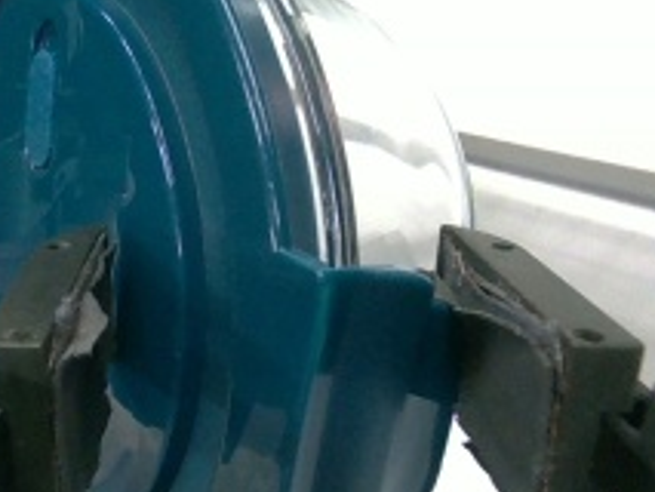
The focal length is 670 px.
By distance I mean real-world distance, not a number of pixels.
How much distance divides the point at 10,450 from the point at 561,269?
0.372 meters

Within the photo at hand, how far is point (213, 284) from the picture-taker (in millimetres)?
81

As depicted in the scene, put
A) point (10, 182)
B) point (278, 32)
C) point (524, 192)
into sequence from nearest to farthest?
1. point (278, 32)
2. point (10, 182)
3. point (524, 192)

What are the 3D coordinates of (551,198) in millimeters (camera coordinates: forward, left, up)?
(431, -133, 29)

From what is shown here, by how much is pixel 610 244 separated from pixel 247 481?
360 millimetres

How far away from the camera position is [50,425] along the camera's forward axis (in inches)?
2.41

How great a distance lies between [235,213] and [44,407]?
3.0cm

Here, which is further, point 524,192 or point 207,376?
point 524,192

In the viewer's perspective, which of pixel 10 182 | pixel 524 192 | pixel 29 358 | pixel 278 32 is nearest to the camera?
pixel 29 358

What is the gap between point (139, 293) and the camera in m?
0.090

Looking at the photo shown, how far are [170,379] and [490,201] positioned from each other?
0.384 metres

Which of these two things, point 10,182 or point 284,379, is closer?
point 284,379

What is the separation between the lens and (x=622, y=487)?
70mm

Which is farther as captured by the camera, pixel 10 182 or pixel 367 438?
pixel 10 182

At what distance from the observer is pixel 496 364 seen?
3.21 inches

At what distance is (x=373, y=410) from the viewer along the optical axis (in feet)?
0.236

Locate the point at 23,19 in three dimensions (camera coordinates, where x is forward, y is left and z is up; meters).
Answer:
(0.130, 0.063, 0.047)

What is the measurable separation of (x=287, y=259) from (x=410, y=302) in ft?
0.045

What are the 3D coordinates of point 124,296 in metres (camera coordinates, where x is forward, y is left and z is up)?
(0.093, 0.029, -0.007)

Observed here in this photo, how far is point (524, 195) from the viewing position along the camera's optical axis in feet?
1.441

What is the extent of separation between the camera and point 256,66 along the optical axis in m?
0.076

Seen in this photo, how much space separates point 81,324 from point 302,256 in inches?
1.03

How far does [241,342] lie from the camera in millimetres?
77
